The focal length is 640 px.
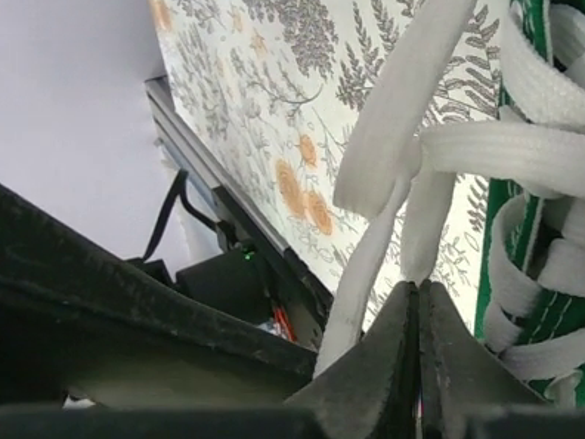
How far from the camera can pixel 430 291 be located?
0.130 meters

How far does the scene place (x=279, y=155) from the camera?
406mm

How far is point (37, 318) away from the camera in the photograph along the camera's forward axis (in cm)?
11.3

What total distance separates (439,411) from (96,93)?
2.243 feet

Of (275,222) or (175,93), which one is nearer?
(275,222)

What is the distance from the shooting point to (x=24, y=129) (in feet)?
2.276

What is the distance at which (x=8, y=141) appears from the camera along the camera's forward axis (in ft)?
2.269

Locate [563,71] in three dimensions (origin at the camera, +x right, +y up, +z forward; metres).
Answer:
(0.045, 0.025, 0.099)

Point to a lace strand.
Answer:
(383, 147)

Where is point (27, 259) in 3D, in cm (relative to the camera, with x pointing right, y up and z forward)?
(-4.1, -0.6, 11.2)

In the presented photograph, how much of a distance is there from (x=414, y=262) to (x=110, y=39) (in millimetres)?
607

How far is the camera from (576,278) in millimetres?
105

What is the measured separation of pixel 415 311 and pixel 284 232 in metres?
0.341

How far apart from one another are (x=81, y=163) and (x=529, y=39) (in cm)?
68.8

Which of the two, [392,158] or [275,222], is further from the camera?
[275,222]

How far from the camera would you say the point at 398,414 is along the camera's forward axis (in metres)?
0.072

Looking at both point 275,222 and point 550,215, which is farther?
point 275,222

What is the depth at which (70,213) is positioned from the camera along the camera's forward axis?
0.761 metres
